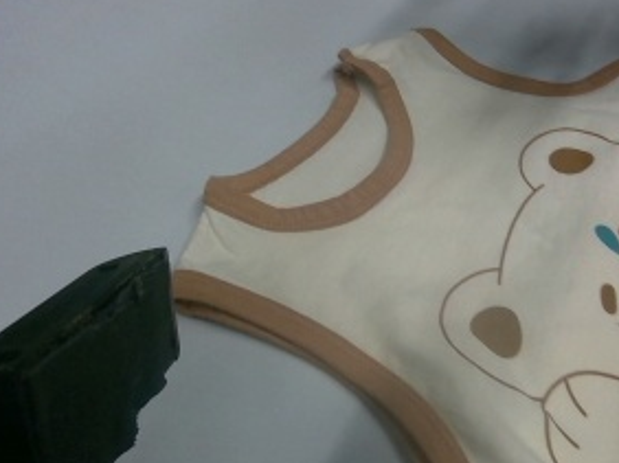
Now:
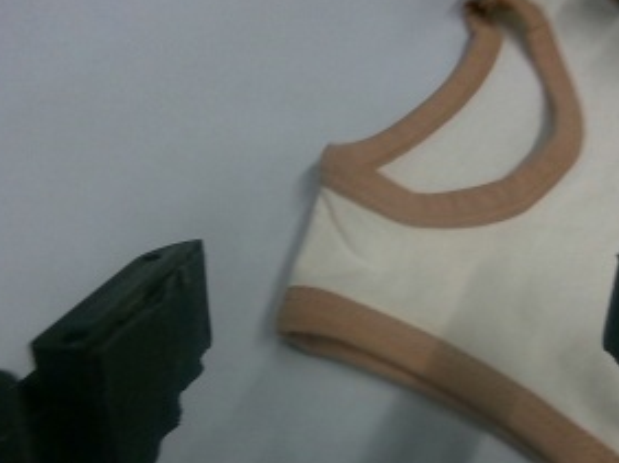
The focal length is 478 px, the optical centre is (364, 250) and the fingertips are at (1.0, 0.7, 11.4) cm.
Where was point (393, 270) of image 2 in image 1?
[253, 259]
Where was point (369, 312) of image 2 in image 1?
[230, 286]
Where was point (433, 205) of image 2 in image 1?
[288, 216]
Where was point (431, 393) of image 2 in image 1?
[272, 339]
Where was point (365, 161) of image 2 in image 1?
[241, 187]
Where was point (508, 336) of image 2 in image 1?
[331, 302]
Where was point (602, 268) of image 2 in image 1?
[409, 255]
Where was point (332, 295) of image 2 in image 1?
[207, 276]
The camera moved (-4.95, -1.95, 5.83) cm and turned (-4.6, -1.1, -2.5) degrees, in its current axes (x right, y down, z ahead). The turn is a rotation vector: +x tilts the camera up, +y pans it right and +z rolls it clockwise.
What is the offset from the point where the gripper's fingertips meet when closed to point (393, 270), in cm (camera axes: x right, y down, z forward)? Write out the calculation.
Same point in image 1: (253, 259)
Lens distortion: small
Corrected for the turn = (253, 259) rotated by (4.6, 1.1, 2.5) degrees = (263, 216)
Shift in x = 263 - 393 = -130 px
Pixels from centre = 263 - 364 = -101 px
Depth = (focal length * move right - pixels from centre * move ahead) / shift = (478 * (-4.95) - (-101) * 5.83) / (-130) = (-2366.1 - (-588.83)) / (-130) = -1777.27 / (-130) = 13.7 cm
Right of the camera = (x - centre x) * depth / focal length = (393 - 364) * 13.7 / 478 = 0.8 cm
Down from the camera = (y - centre y) * depth / focal length = (270 - 250) * 13.7 / 478 = 0.6 cm
From the fingertips = (right, down, depth) - fingertips = (0.8, 0.6, 13.7) - (1.0, 0.7, 11.4) = (-0.2, -0.1, 2.3) cm
Between the fingers? no
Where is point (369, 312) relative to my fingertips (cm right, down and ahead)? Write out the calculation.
Same point in image 1: (230, 286)
Lens distortion: small
Corrected for the turn = (230, 286) rotated by (4.6, 1.1, 2.5) degrees = (240, 242)
Shift in x = 240 - 369 = -129 px
Pixels from centre = 240 - 364 = -124 px
Depth = (focal length * move right - pixels from centre * move ahead) / shift = (478 * (-4.95) - (-124) * 5.83) / (-129) = (-2366.1 - (-722.92)) / (-129) = -1643.18 / (-129) = 12.7 cm
Right of the camera = (x - centre x) * depth / focal length = (369 - 364) * 12.7 / 478 = 0.1 cm
Down from the camera = (y - centre y) * depth / focal length = (312 - 250) * 12.7 / 478 = 1.6 cm
From the fingertips = (right, down, depth) - fingertips = (0.1, 1.6, 12.7) - (1.0, 0.7, 11.4) = (-0.9, 0.9, 1.3) cm
Between the fingers? maybe
